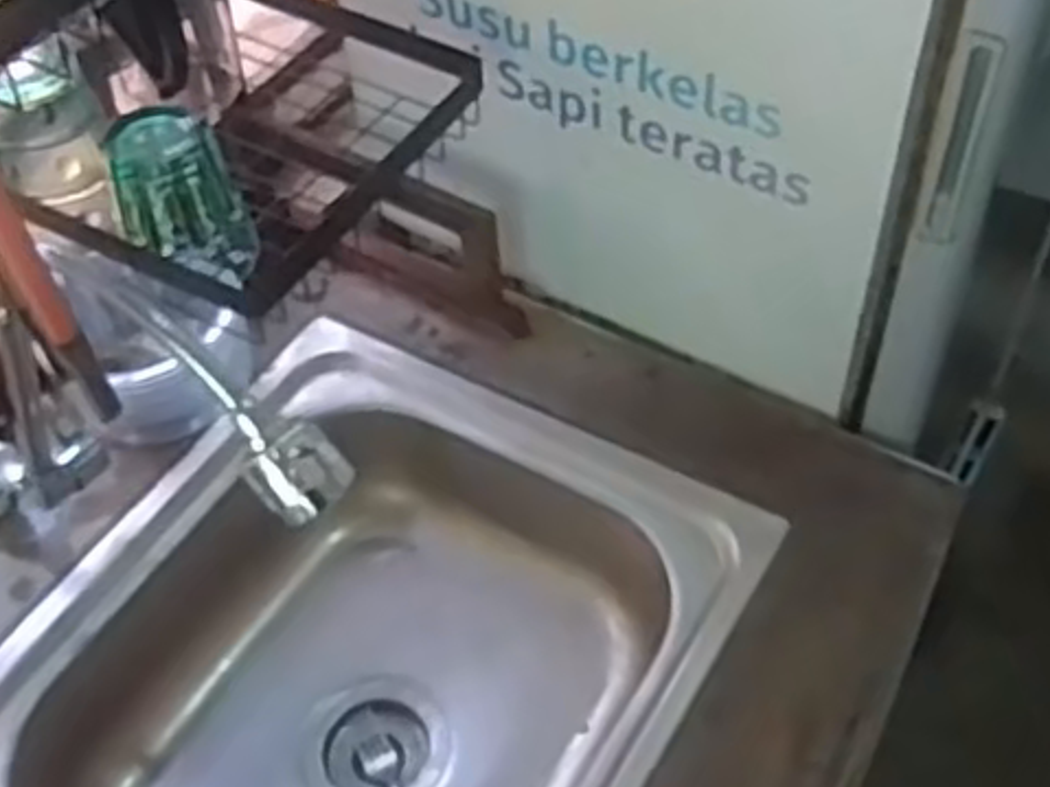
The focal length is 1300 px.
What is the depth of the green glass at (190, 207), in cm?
79.6
